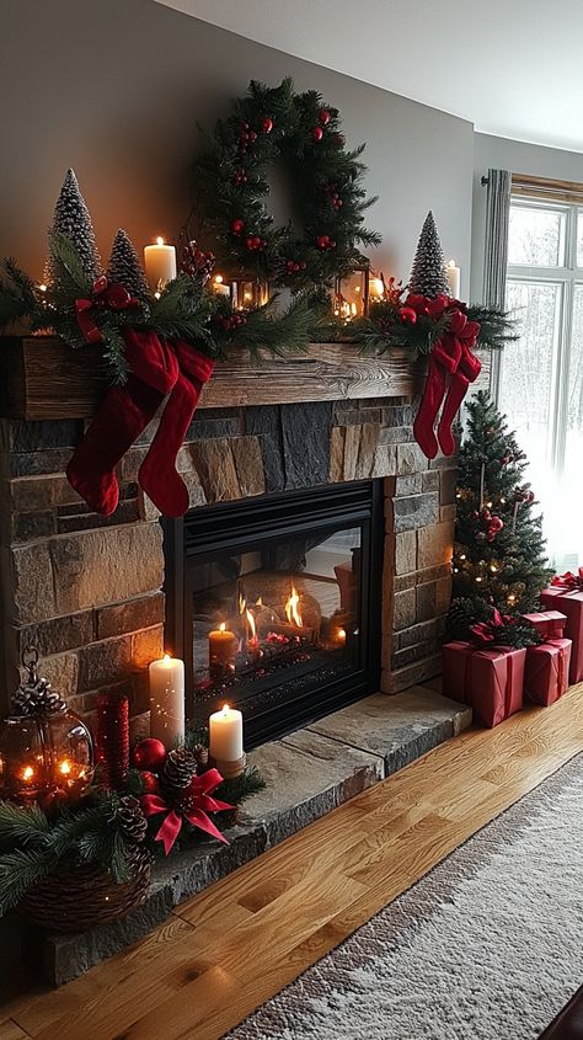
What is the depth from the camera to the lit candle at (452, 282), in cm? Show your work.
Edges: (453, 260), (453, 298)
Real size across the view ≈ 14.2 cm
Size in the image = 298 − 260 = 38 px
Focal length ≈ 900 px
Depth = focal length × real size ÷ size in the image = 900 × 14.2 ÷ 38 = 336.3 cm
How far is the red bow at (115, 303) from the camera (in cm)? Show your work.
Edges: (85, 340), (135, 297)
Real size across the view ≈ 15.2 cm
Size in the image = √((135 − 85)² + (340 − 297)²) = 66 px
Depth = focal length × real size ÷ size in the image = 900 × 15.2 ÷ 66 = 207.3 cm
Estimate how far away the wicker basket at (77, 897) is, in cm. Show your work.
Edges: (19, 907), (150, 884)
Real size across the view ≈ 29.7 cm
Size in the image = √((150 − 19)² + (907 − 884)²) = 133 px
Depth = focal length × real size ÷ size in the image = 900 × 29.7 ÷ 133 = 201.0 cm
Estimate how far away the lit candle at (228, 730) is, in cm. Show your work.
Edges: (225, 705), (227, 763)
Real size across the view ≈ 16.5 cm
Size in the image = √((227 − 225)² + (763 − 705)²) = 58 px
Depth = focal length × real size ÷ size in the image = 900 × 16.5 ÷ 58 = 256.0 cm
